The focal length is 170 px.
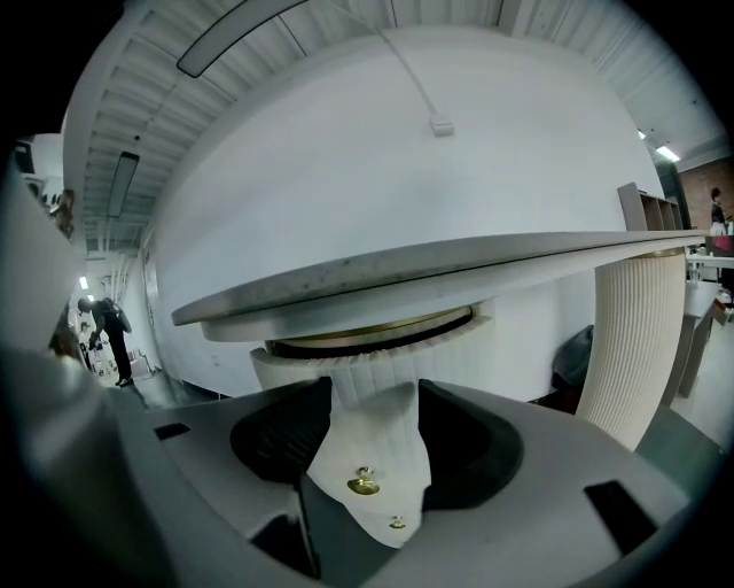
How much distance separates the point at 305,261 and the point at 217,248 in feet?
2.290

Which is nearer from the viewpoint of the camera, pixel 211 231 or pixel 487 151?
pixel 487 151

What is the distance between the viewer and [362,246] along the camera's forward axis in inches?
25.57

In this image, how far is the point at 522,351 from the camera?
1.805 ft

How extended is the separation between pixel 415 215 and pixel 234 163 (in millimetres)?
1171

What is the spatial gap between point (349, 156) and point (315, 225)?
0.332 m

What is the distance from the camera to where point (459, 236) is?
1.848 feet

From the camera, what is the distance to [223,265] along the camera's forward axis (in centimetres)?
85.3

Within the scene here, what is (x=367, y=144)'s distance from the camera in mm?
602

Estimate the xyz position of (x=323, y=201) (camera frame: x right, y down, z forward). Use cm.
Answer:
(-18.8, -37.9, 66.9)

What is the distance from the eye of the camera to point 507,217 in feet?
1.679

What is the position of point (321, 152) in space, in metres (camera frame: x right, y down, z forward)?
(-0.214, -0.637, 0.651)

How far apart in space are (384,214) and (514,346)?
0.735m

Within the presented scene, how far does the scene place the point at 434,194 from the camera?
1.868 feet

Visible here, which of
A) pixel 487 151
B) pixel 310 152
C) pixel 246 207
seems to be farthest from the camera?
pixel 246 207

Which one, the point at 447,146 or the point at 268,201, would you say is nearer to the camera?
the point at 447,146

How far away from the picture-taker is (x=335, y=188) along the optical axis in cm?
65.3
